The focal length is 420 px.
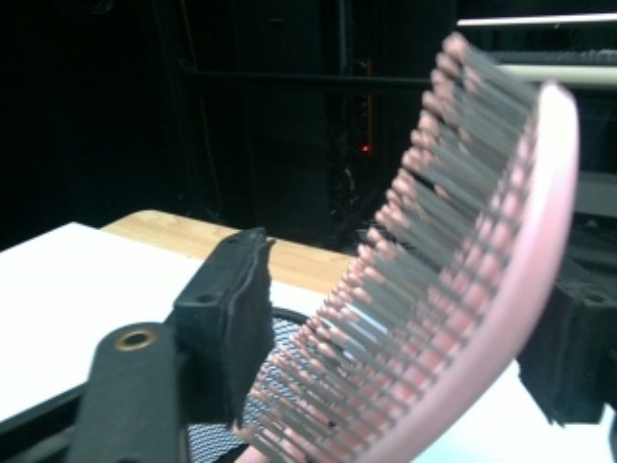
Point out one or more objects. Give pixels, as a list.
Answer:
- pink hairbrush (456, 290)

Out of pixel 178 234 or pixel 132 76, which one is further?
pixel 132 76

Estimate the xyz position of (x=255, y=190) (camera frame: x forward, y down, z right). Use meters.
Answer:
(1.476, -0.144, -0.181)

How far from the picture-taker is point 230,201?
1.50m

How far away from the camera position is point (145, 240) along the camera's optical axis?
532 millimetres

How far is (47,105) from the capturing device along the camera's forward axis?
1.14 m

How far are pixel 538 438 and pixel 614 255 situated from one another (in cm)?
177.4

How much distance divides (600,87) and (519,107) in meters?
0.91

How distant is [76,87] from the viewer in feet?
3.89

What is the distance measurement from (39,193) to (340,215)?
1010 mm

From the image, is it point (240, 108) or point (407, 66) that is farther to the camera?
point (407, 66)

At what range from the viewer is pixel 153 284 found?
1.337 feet

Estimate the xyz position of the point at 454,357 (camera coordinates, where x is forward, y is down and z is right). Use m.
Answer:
(0.060, 0.019, 0.022)

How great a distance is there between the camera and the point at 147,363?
0.06 m

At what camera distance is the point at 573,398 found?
71 mm

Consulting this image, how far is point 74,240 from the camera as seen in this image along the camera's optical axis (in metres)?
0.50

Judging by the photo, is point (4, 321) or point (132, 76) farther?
point (132, 76)

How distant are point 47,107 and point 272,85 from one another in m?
0.59
